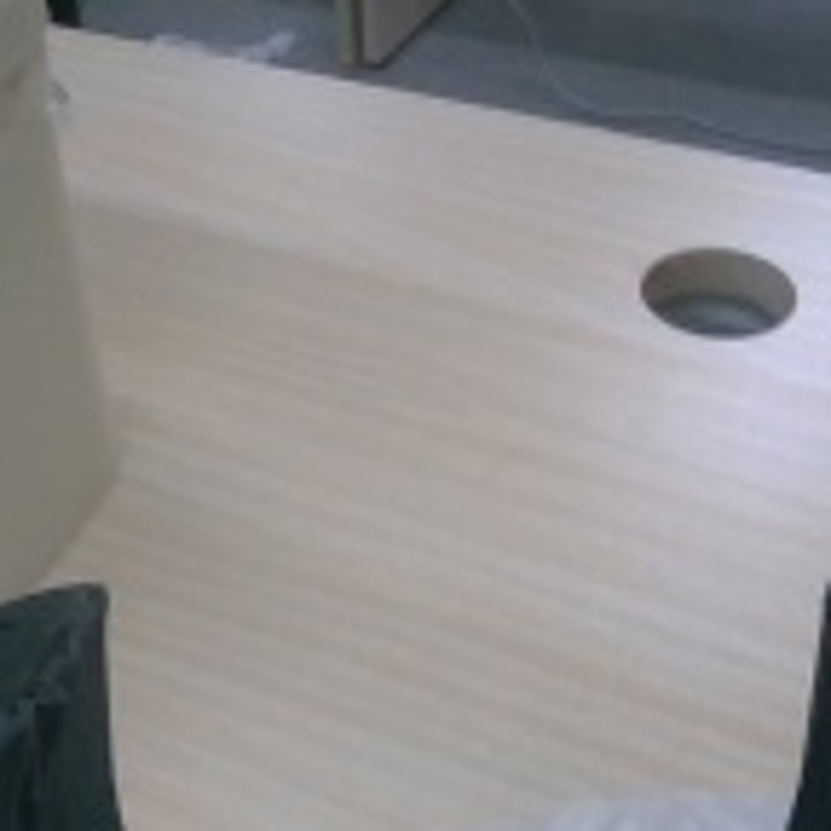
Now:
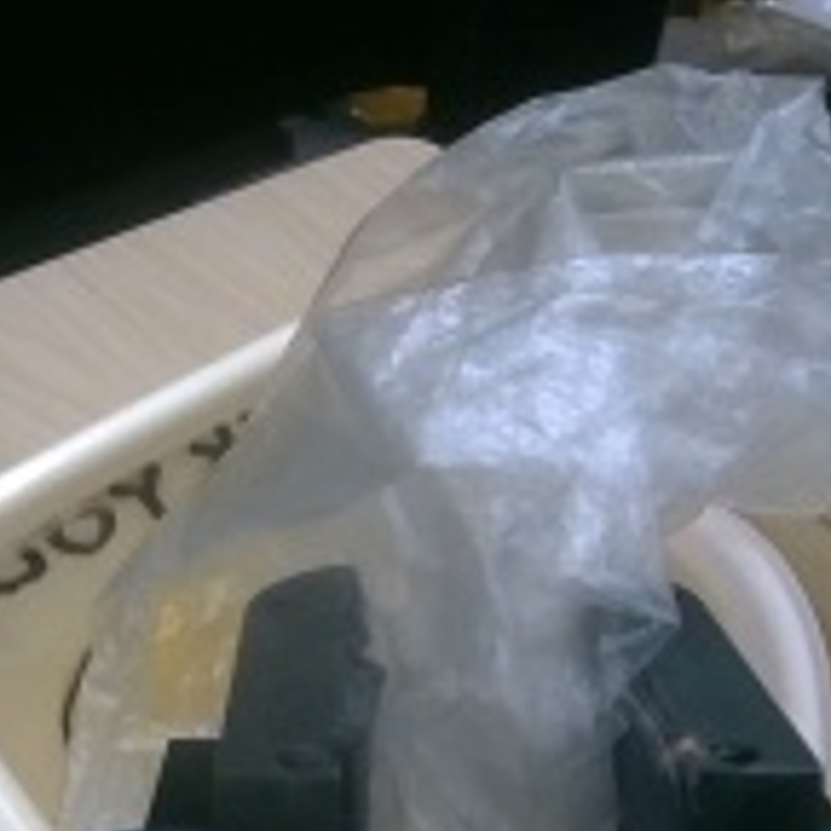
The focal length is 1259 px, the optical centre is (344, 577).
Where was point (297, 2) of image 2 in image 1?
out of view
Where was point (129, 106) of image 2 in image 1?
out of view
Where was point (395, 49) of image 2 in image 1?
out of view
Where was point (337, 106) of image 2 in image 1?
out of view
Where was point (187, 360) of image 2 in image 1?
out of view
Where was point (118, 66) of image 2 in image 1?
out of view
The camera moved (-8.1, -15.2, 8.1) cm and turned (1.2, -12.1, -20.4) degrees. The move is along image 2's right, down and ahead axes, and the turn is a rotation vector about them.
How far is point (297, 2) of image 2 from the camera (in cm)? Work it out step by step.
Match in image 1: out of view, so can't triangulate
Depth ~ 152.5 cm
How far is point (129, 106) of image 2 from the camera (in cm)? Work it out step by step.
Match in image 1: out of view, so can't triangulate
Depth ~ 149.0 cm
